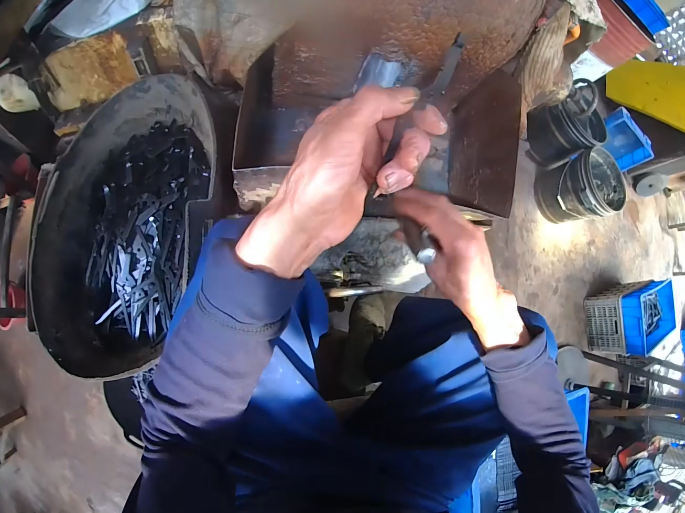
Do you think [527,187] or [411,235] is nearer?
[411,235]

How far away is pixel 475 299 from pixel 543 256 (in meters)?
1.57

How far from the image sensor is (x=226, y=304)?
0.21 meters

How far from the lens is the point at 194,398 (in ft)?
0.71

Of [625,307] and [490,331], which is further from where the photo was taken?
[625,307]

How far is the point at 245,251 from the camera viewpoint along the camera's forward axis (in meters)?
0.21

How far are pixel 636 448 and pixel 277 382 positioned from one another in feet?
6.72

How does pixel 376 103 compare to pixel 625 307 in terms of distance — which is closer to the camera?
pixel 376 103

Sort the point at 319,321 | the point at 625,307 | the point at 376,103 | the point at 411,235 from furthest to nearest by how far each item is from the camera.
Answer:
1. the point at 625,307
2. the point at 319,321
3. the point at 411,235
4. the point at 376,103

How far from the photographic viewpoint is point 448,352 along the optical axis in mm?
380

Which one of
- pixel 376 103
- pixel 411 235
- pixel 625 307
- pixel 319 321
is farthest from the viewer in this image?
pixel 625 307

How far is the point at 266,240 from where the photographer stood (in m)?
0.20

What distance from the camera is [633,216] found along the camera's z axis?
1.88 metres

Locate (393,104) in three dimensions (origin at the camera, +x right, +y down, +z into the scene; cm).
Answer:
(2.6, -9.1, 17.4)

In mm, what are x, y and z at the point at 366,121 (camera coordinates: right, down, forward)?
(11, -78, 173)

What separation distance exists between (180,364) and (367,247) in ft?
1.31

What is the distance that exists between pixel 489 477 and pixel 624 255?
222.8 cm

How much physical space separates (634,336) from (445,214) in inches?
69.26

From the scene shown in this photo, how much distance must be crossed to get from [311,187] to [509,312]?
0.26m

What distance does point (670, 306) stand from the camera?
1220 mm

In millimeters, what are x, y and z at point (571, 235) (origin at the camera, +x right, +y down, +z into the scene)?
(1404, -156, 1630)

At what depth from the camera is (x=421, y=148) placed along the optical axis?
0.20m

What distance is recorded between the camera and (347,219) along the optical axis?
229 mm
